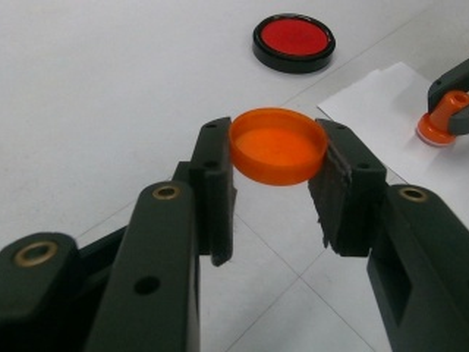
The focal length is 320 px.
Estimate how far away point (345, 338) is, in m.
0.146
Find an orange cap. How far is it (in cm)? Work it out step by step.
Location: (433, 126)
Edge pixels: (431, 143), (455, 91)
Size in the image = √((455 − 431)² + (143 − 91)²) = 57 px
Real size ≈ 3.5 cm
Depth = focal length × real size ÷ size in the image = 320 × 3.5 ÷ 57 = 19.6 cm
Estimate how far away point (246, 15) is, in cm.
30.4
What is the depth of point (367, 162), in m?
0.087
